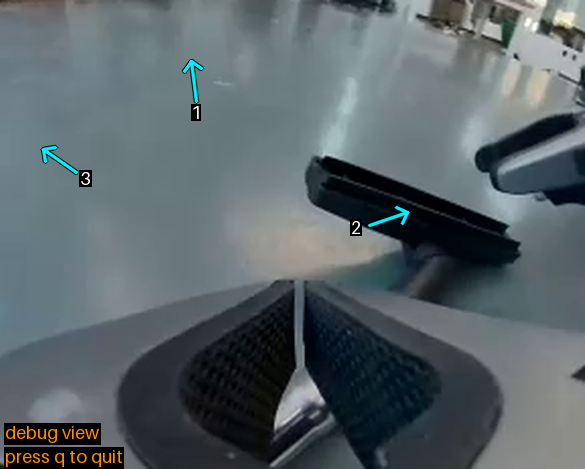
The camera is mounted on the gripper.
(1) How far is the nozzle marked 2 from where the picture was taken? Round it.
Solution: roughly 26 cm
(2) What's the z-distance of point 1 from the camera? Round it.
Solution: roughly 58 cm
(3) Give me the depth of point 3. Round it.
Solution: roughly 32 cm
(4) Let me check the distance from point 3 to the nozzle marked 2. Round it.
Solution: roughly 42 cm
